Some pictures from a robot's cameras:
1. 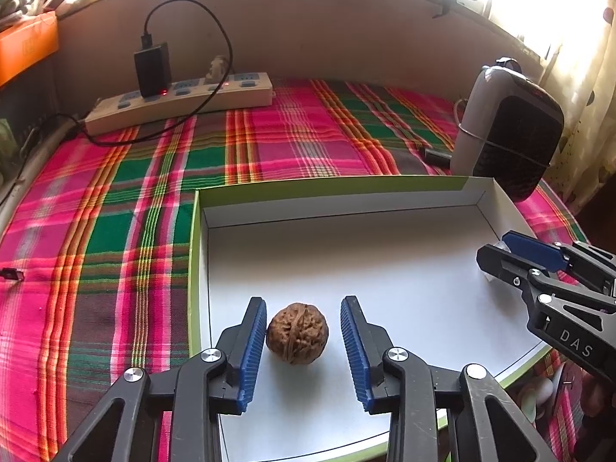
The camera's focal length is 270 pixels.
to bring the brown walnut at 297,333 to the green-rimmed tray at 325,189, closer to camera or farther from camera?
Farther.

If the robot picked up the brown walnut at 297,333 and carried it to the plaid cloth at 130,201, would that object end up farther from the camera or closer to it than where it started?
Farther.

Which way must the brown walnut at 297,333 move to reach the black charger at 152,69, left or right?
Left.

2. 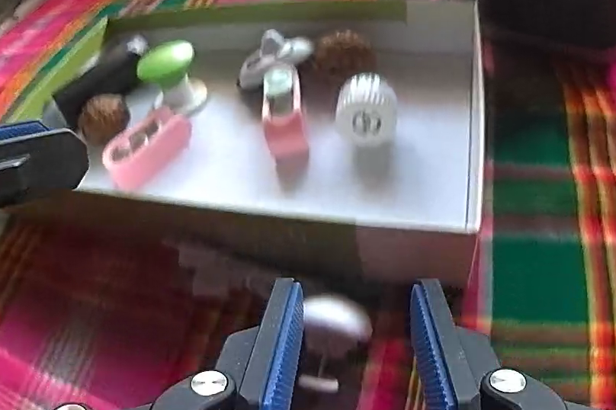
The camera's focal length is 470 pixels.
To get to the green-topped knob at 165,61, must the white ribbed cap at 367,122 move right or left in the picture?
Left.

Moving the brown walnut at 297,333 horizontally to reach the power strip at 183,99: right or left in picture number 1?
Left.

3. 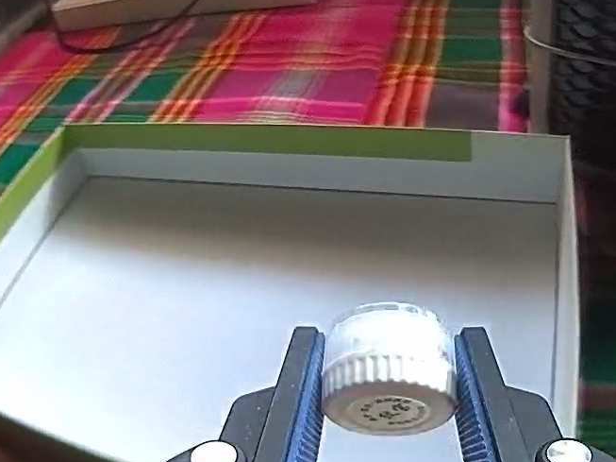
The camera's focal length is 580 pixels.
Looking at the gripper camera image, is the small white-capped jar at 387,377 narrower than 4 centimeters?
Yes.

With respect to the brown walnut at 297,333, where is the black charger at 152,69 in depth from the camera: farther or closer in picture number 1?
Farther.

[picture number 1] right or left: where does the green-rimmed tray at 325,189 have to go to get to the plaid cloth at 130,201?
Left.

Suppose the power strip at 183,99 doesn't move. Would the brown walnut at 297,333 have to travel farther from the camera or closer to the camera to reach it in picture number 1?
Farther.

